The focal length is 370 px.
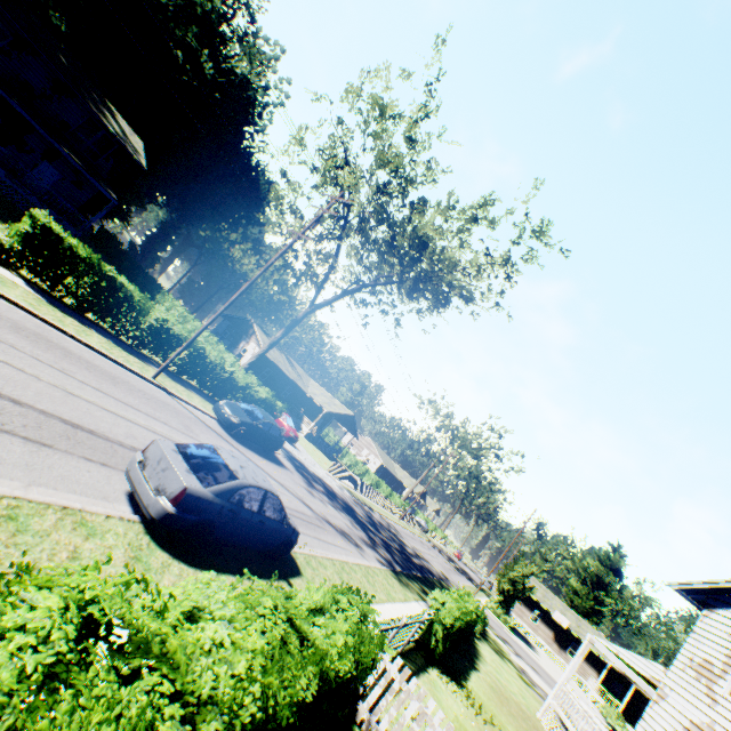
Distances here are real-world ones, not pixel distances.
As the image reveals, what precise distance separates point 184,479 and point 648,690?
23.1 metres

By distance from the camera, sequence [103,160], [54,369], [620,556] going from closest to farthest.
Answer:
[54,369], [103,160], [620,556]

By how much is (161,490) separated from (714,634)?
59.6ft

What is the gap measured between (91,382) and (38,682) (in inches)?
414

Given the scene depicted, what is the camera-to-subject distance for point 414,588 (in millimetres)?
19359

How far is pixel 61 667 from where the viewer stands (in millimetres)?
1971

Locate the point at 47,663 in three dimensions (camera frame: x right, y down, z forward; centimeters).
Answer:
(-171, 160, 197)

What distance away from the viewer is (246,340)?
4484 cm

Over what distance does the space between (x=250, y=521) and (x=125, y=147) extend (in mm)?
31941

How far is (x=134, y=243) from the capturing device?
6606 cm

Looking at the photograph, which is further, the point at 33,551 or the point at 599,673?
the point at 599,673

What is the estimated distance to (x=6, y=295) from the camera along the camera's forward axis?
35.0 ft

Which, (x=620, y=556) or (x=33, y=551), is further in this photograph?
(x=620, y=556)

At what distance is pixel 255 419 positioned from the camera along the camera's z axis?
18641 mm

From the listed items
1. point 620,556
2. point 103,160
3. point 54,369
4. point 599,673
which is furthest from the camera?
point 620,556

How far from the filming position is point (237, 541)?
7.89 meters

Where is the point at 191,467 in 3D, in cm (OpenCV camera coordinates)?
(-337, 198, 707)

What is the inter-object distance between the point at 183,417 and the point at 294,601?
1156cm

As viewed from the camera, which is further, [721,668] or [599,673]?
[599,673]

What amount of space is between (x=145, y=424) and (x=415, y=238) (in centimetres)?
1893

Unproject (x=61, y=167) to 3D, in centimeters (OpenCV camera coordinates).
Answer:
(-2212, -1440, 2656)

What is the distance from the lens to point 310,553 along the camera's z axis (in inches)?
464

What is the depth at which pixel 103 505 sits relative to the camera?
632cm
